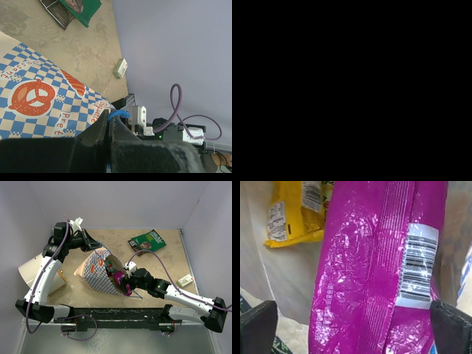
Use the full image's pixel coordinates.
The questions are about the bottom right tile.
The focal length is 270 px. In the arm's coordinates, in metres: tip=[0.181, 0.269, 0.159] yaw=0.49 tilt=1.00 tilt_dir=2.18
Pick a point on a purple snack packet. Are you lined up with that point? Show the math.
Purple snack packet: pixel (371, 280)
Where the gripper would land if lowered straight down: (356, 306)
Error right in the picture ≈ 0.010 m
Error up in the picture ≈ 0.014 m
Picture right, in the arm's axes = (cos(yaw), sin(yaw)) = (cos(0.49), sin(0.49)) = (0.882, 0.471)
Picture up, in the arm's axes = (-sin(yaw), cos(yaw)) = (-0.471, 0.882)
Move = error right × picture right + error up × picture up = 0.010 × (0.882, 0.471) + 0.014 × (-0.471, 0.882) = (0.002, 0.017) m
Target = tip + move = (0.181, 0.269) + (0.002, 0.017) = (0.183, 0.286) m
Distance to move = √(0.002² + 0.017²) = 0.017 m
Lined up (within 0.02 m)? 0.017 < 0.02, so yes
